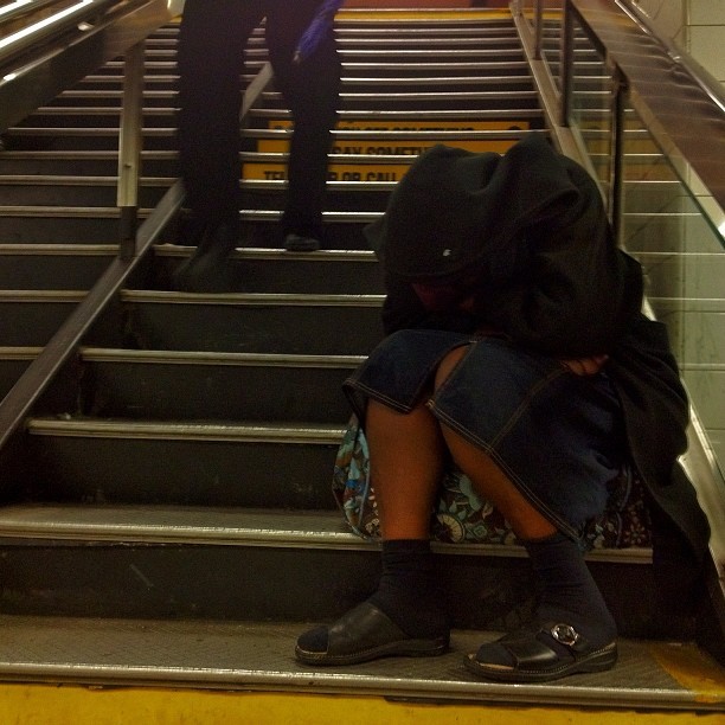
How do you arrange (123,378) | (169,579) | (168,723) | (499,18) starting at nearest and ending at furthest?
1. (168,723)
2. (169,579)
3. (123,378)
4. (499,18)

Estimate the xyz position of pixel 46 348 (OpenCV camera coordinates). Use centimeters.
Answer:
(-71, -3, 198)

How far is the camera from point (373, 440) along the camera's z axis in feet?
4.51

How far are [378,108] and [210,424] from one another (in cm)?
234

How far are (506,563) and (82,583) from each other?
740 millimetres

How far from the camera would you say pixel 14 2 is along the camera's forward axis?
5.61 ft

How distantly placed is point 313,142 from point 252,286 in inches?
17.1

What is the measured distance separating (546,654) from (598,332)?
482 millimetres

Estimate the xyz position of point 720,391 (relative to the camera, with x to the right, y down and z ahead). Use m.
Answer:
(0.66, 0.05, 1.61)

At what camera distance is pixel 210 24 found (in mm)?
2299

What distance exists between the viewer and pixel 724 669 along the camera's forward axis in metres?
1.30

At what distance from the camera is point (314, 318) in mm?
2176

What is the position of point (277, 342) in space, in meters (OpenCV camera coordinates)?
(-0.21, -0.05, 2.19)

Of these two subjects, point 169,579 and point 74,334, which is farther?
point 74,334

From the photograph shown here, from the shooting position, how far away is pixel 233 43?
2.30 m

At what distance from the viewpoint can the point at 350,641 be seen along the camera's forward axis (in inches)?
50.3

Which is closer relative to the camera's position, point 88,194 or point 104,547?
point 104,547

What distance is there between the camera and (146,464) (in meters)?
1.77

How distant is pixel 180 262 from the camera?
7.86 ft

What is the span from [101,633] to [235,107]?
1.42 metres

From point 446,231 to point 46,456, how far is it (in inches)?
38.2

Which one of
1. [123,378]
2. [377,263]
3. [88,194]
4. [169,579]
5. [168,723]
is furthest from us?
[88,194]

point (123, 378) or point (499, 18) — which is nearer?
point (123, 378)
